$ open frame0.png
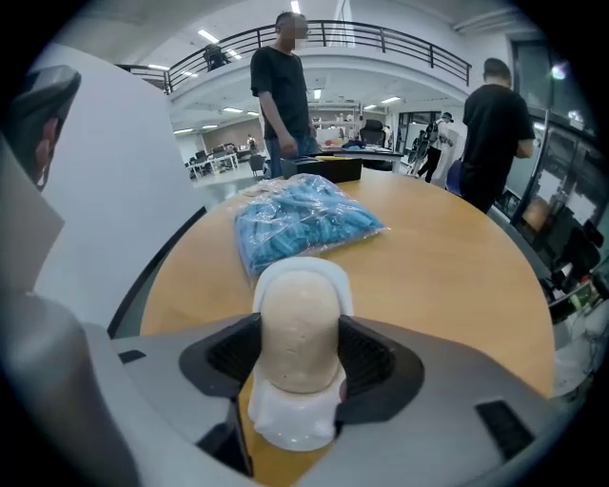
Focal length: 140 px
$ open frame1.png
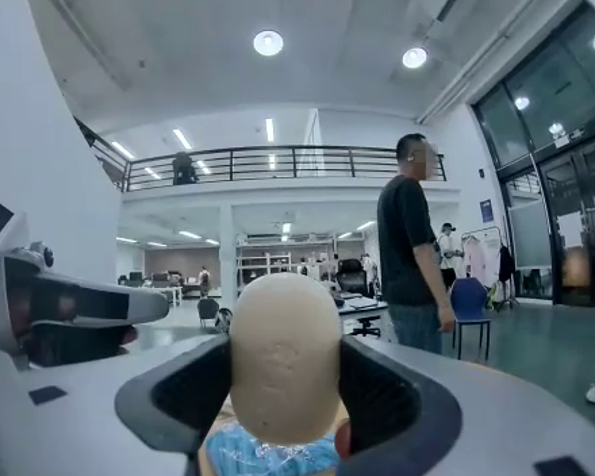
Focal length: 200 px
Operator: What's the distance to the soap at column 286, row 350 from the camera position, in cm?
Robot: 8.5
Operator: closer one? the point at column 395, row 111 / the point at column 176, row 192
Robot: point at column 176, row 192
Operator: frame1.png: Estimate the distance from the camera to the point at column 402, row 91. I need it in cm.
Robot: 400.3
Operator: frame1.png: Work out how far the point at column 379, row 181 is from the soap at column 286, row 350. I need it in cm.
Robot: 426.9
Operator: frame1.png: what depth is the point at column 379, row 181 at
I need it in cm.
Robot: 385.0
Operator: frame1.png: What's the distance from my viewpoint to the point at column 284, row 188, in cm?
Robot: 364.1
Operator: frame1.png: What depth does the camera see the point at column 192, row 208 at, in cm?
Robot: 364.1
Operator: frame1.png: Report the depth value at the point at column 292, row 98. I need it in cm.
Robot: 405.9
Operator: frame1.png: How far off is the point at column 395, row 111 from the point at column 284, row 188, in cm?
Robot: 354.8
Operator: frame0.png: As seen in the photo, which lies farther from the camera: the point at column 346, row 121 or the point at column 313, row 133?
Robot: point at column 346, row 121
